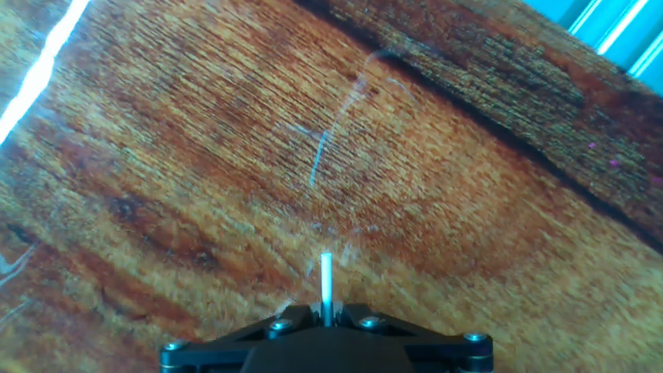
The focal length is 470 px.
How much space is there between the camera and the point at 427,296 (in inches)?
10.99

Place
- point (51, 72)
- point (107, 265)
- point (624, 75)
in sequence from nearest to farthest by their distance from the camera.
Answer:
point (624, 75) → point (51, 72) → point (107, 265)

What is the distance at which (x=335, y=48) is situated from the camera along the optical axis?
0.832ft

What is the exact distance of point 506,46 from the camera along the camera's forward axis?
0.246 metres

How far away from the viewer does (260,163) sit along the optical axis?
271mm

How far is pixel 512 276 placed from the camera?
0.272m

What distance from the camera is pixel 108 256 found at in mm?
291

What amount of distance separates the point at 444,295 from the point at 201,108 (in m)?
0.179

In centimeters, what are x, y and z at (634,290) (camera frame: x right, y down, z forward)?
(17.1, 6.2, 26.7)

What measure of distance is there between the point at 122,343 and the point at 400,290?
18.2 cm

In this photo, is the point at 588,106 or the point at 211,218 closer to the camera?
the point at 588,106

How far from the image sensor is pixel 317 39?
253 millimetres

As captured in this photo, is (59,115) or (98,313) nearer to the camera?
(59,115)

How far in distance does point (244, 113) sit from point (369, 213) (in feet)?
0.300

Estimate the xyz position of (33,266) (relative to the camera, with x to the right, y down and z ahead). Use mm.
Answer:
(-190, 54, 297)

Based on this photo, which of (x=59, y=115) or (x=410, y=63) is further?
(x=59, y=115)

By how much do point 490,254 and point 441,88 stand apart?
99mm

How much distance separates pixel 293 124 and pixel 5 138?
6.85 inches

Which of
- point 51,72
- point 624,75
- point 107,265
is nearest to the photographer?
point 624,75

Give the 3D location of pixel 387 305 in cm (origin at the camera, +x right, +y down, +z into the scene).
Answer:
(3.2, 7.4, 28.3)

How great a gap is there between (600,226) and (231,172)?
8.29 inches

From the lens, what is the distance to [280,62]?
0.258 metres

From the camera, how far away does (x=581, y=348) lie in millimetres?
277
